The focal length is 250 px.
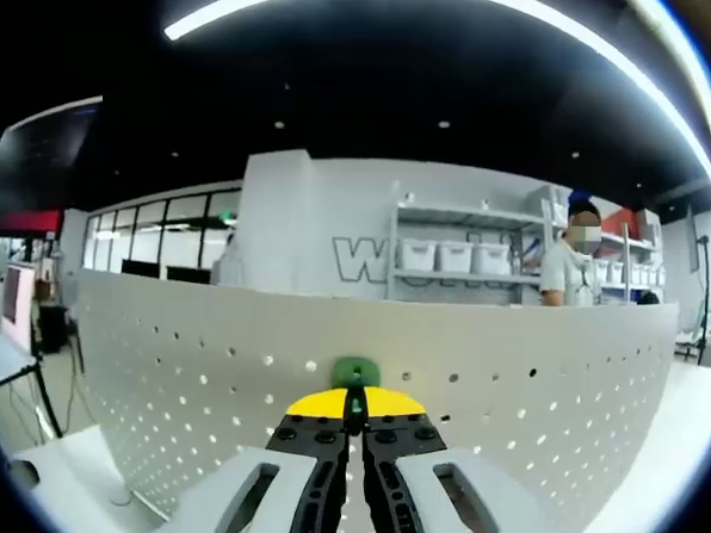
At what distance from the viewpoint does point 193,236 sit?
11.162 feet

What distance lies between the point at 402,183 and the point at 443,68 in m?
1.37

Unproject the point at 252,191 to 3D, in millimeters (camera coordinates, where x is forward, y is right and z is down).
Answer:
(2604, -1164, -853)

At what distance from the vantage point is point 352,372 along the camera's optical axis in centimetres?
12.0

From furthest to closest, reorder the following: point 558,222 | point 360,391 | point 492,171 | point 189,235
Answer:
point 189,235
point 492,171
point 558,222
point 360,391

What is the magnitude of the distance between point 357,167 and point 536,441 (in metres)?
2.90

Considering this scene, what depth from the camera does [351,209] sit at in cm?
268.7

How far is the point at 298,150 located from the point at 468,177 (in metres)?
1.97

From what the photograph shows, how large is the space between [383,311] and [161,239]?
4801 mm

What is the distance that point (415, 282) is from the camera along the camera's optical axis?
2526 mm

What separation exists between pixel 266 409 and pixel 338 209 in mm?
2670

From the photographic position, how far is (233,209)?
3357 mm

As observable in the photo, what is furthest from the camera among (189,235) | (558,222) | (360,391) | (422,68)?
(189,235)

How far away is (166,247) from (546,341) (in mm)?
4752

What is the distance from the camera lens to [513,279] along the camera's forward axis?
192.5 centimetres

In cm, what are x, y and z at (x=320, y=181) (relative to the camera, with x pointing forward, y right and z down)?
(274.4, -39.9, -96.3)

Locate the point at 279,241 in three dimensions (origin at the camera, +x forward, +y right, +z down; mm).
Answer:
(2548, -789, -262)

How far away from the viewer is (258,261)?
2.52 metres

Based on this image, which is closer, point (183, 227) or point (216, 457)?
point (216, 457)

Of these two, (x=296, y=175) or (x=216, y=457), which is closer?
(x=216, y=457)

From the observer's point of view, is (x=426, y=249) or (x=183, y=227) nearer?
(x=426, y=249)

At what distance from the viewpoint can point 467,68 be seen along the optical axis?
55.41 inches

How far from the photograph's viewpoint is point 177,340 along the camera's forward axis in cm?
14.1
